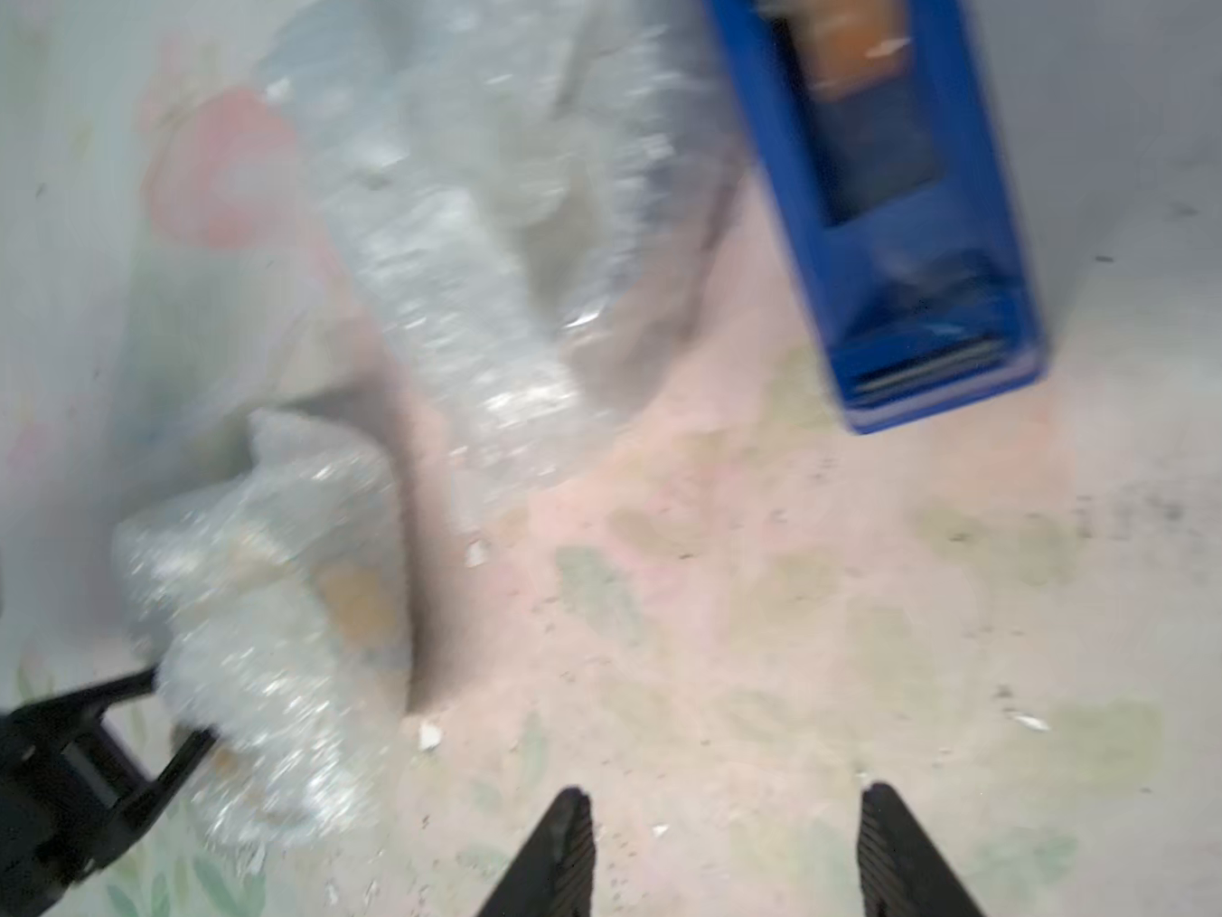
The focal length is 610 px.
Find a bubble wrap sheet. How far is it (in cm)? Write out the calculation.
Pixel: (263, 569)
Edge pixels: (241, 478), (349, 827)
Span in pixels = sqrt((349 - 241)**2 + (827 - 478)**2) = 365 px
True span ~ 14.2 cm
Distance from the camera = focal length * true span / span in pixels = 610 * 14.2 / 365 = 23.7 cm
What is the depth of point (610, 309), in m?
0.179
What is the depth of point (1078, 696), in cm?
19.3
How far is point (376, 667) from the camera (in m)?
0.254
